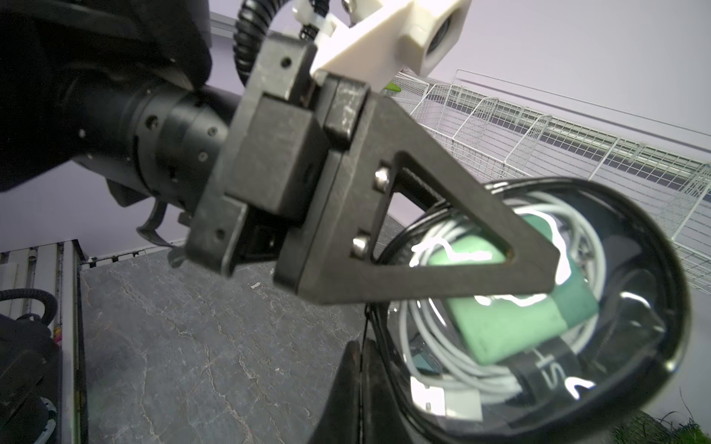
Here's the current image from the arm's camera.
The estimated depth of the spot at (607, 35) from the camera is 16.6 inches.
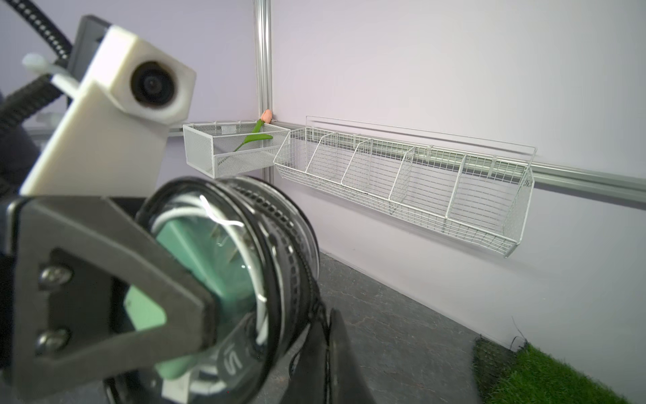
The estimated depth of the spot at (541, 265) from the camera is 18.1 inches.
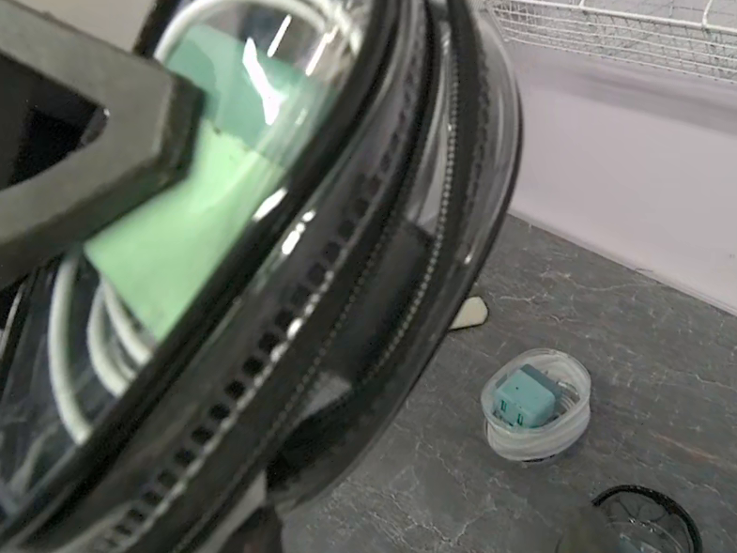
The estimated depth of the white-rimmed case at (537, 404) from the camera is 21.0 inches.
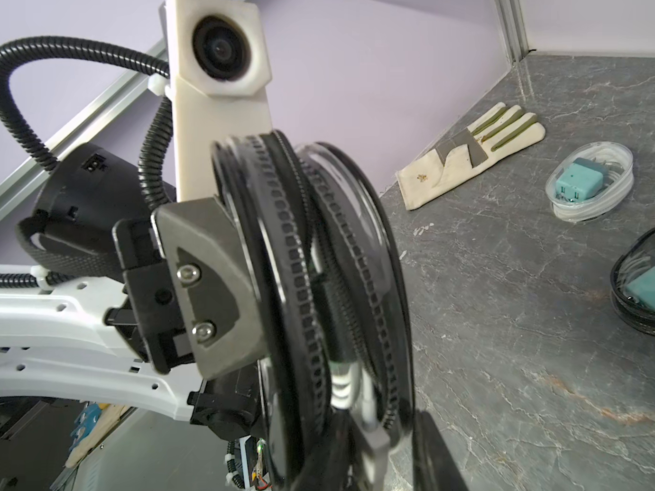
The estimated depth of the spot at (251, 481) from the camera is 16.9 inches.
